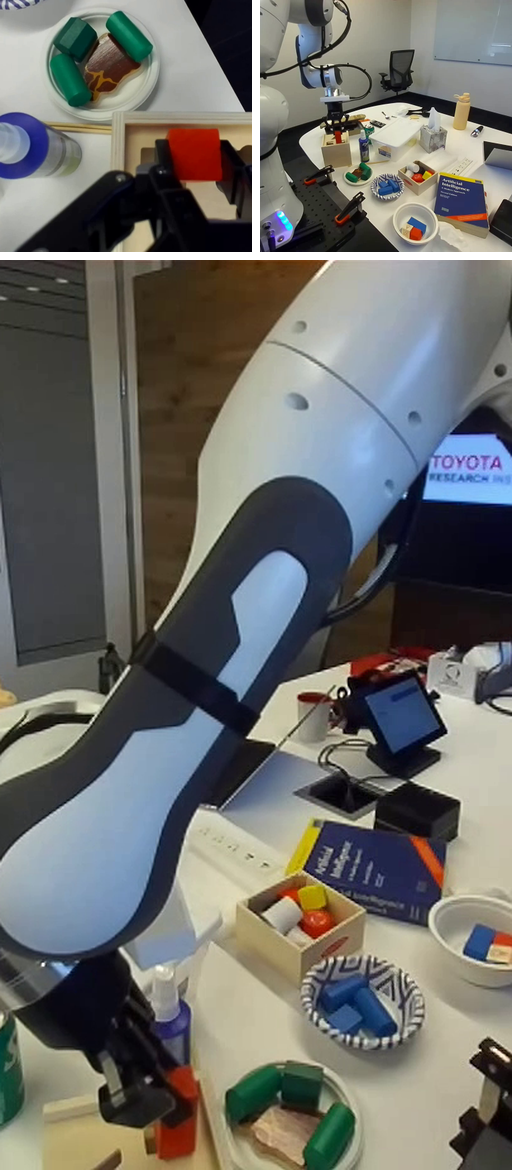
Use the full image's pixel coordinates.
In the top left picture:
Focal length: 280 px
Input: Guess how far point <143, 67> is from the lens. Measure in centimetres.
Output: 35.9 cm
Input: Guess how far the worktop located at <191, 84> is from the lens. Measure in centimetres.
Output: 36.1 cm
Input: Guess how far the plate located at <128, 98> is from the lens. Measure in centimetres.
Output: 35.3 cm
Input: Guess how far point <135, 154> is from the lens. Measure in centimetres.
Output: 21.8 cm
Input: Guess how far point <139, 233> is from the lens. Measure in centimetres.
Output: 22.2 cm
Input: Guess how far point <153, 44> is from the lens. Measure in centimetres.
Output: 35.6 cm
